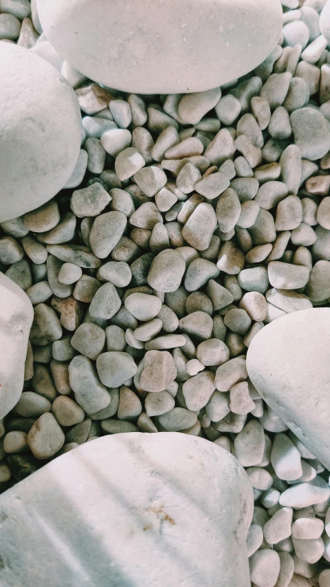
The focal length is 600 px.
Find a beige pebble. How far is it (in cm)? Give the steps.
Position in the image: (45, 437)
Edge pixels: (42, 459), (49, 413)
Apparent span = √((49 - 42)² + (459 - 413)²) = 47 px
True span ≈ 3.5 cm
Distance from the camera = focal length · true span / apparent span = 600 · 3.5 / 47 = 44.7 cm
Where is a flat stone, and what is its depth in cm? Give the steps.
Position in the image: (87, 385)
Edge pixels: (74, 357), (98, 410)
Apparent span = √((98 - 74)² + (410 - 357)²) = 58 px
True span ≈ 4.5 cm
Distance from the camera = focal length · true span / apparent span = 600 · 4.5 / 58 = 46.6 cm
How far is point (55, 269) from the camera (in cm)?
46.7
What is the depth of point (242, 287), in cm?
48.5
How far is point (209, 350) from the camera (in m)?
0.461
